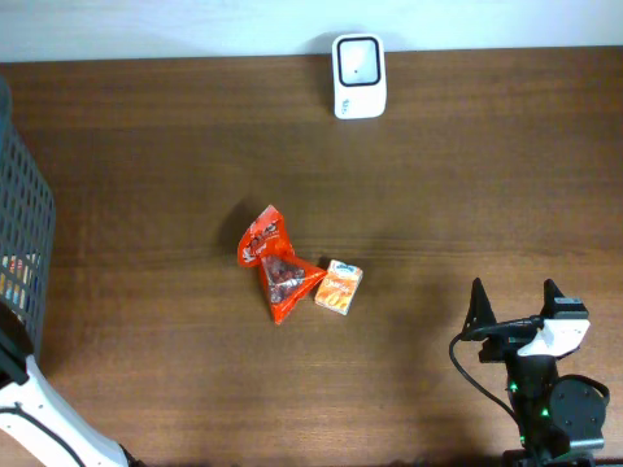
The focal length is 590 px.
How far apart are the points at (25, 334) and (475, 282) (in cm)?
52.6
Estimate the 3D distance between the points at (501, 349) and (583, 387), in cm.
11.1
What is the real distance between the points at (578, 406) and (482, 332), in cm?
14.0
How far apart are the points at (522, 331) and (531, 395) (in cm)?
7.3
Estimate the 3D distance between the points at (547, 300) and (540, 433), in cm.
18.7
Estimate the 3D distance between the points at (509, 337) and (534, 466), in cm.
15.1
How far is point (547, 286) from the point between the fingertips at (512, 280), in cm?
4.8
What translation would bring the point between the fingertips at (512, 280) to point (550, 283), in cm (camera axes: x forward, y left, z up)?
-0.6, -4.8, -0.3
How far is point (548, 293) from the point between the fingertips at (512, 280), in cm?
5.1
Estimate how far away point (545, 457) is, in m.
0.626
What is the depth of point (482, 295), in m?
0.734
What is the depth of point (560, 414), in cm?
59.4
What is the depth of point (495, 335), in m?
0.707
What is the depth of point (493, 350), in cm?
70.6
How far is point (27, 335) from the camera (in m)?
0.585
